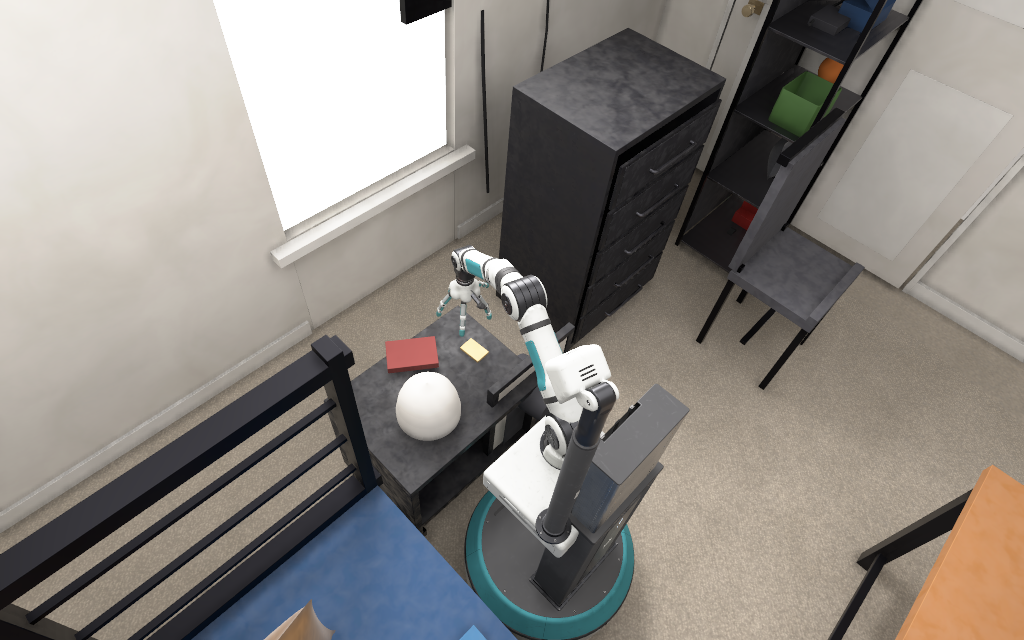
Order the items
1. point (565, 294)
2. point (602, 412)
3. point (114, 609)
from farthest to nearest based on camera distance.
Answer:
1. point (565, 294)
2. point (114, 609)
3. point (602, 412)

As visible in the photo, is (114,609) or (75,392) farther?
(75,392)

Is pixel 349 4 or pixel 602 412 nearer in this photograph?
pixel 602 412

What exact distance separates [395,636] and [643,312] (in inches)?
79.63

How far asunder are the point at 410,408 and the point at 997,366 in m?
3.001

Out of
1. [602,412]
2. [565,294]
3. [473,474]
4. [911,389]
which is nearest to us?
[602,412]

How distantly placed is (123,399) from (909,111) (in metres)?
3.584

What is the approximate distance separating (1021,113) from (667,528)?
2.260 meters

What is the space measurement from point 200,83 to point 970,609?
2.583m

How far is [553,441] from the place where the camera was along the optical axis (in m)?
1.547

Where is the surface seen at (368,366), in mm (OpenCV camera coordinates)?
(-660, 214, 2832)

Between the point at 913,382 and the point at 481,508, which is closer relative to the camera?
the point at 481,508

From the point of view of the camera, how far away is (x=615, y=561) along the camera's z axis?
2126mm

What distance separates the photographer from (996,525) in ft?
5.756

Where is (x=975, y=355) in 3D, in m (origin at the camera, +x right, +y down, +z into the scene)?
(2.362, 0.181, 3.135)

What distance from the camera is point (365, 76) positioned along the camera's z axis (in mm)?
2307

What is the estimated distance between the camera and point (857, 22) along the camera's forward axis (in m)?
2.484

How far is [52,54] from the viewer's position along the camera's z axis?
4.964ft

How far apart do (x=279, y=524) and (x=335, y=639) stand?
0.328 m

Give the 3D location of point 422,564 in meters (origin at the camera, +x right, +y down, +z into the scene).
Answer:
(-0.249, 0.679, 1.709)

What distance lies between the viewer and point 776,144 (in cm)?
302.2

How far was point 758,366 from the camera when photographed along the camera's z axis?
2994 mm

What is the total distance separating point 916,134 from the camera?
2.875 metres
